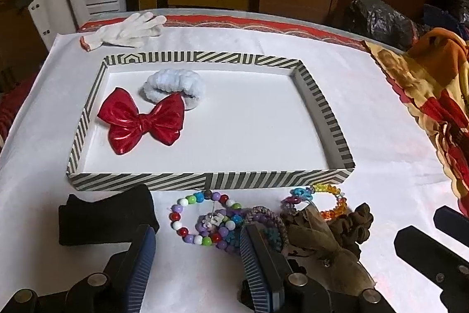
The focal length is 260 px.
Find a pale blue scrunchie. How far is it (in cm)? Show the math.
Location: (165, 82)
Edge pixels: (146, 80), (204, 93)
Apparent span = sqrt((204 - 146)^2 + (93 - 80)^2) = 59 px
Real span: about 8.0 cm
Distance from the camera = focal length * real span / apparent span = 260 * 8.0 / 59 = 35.3 cm
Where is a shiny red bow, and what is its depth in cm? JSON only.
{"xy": [119, 111], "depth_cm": 29.8}
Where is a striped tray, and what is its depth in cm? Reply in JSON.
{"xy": [339, 161], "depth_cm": 28.9}
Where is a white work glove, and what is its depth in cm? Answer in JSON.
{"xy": [128, 32], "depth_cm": 46.5}
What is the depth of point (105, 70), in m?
0.364
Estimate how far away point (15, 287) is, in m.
0.196
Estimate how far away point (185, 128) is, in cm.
32.7
